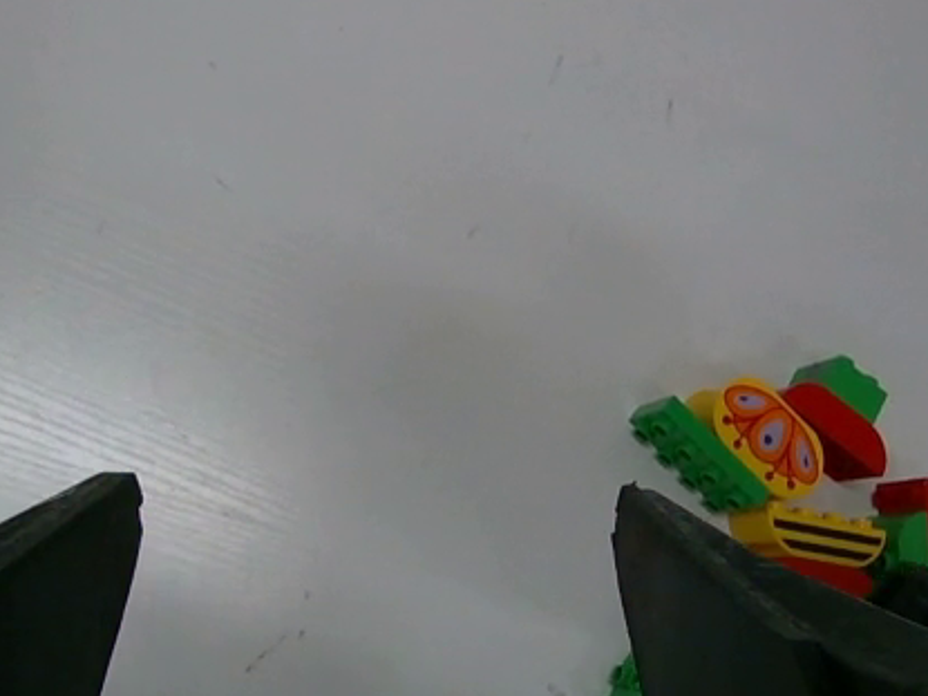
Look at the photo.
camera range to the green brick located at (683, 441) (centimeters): 39.1
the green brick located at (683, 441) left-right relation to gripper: right
